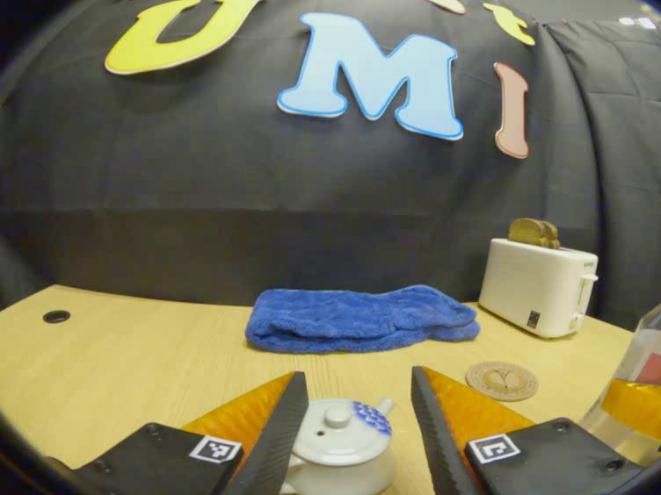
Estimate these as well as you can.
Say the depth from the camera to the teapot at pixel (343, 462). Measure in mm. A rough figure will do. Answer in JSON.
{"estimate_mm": 107}
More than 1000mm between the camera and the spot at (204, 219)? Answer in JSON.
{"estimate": false}
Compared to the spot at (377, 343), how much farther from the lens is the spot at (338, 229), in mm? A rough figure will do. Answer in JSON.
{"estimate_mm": 135}
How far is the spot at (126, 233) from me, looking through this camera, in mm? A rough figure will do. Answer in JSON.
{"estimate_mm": 433}
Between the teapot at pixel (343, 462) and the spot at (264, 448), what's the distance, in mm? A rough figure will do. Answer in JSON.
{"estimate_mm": 69}
